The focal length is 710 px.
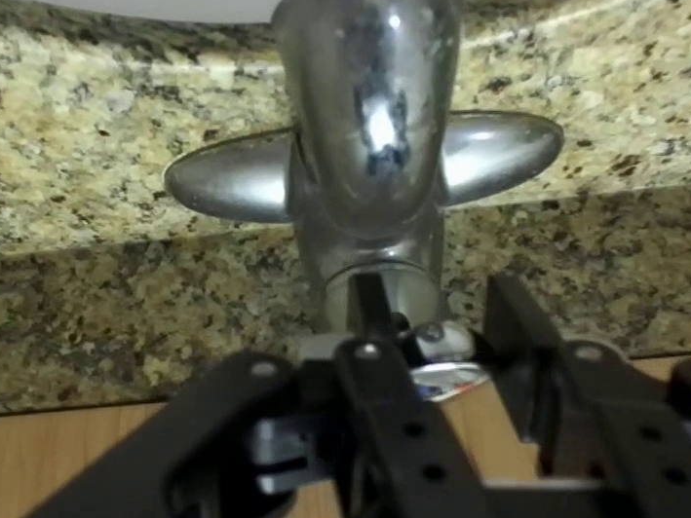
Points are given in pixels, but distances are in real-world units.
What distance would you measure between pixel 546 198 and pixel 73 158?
0.202 metres

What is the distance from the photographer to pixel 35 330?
12.47 inches

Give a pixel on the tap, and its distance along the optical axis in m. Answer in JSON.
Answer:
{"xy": [377, 93], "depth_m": 0.151}

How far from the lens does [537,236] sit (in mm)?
319

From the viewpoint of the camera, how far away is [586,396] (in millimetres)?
116

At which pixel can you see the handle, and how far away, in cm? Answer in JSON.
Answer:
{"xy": [449, 375], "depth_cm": 15.9}

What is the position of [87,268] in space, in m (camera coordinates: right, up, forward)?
(-0.121, -0.004, 0.330)

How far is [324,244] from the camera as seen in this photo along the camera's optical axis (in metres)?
0.247

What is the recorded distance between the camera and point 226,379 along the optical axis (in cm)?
11.6

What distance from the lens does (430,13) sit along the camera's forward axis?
5.60 inches

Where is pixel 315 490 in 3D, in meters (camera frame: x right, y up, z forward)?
(-0.012, -0.088, 0.275)

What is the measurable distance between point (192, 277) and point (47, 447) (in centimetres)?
9.3

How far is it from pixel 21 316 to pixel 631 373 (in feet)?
0.907

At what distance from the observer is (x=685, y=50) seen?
24.4 centimetres

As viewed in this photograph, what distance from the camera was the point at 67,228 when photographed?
0.320 metres

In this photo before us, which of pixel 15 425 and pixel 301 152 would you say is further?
pixel 15 425

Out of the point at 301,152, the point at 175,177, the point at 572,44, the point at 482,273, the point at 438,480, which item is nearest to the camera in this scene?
the point at 438,480

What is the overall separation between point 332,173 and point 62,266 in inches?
8.11

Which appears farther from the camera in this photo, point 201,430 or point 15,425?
point 15,425
